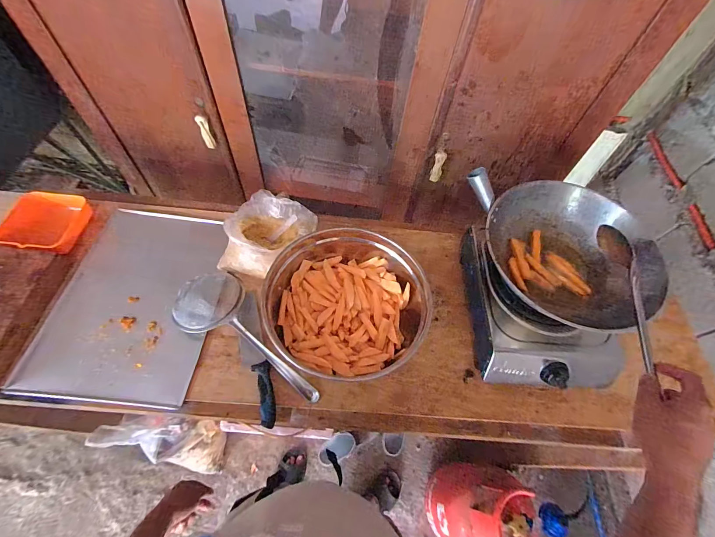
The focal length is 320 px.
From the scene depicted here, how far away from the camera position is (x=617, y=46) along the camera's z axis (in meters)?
0.680

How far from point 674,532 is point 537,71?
835mm

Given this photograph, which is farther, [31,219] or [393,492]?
[393,492]

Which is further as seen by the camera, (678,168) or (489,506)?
(678,168)

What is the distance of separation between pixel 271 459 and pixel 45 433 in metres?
1.083

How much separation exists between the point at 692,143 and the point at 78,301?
2.104 metres

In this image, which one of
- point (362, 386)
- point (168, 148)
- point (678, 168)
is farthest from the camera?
point (678, 168)

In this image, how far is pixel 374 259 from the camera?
0.716 m

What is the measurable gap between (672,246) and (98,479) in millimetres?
2619

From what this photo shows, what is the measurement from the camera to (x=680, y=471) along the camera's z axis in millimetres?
351

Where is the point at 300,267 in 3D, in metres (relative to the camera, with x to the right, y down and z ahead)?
(-0.125, -0.001, 0.708)

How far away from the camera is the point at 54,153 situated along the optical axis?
1988 millimetres

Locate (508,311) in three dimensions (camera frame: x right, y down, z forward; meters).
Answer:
(0.326, 0.093, 0.698)

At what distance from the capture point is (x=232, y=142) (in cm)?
100.5

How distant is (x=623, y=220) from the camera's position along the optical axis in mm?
716

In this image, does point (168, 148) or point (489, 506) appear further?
point (168, 148)

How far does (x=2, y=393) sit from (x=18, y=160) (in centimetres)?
213.4

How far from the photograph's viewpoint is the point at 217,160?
103.9 centimetres

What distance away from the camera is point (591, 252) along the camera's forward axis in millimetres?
727

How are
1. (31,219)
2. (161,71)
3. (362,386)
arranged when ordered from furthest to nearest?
(161,71), (31,219), (362,386)

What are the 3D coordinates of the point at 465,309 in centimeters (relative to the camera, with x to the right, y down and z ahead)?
(26.7, 10.2, 79.8)

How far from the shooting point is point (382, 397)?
678 mm

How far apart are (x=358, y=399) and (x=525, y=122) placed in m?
0.802
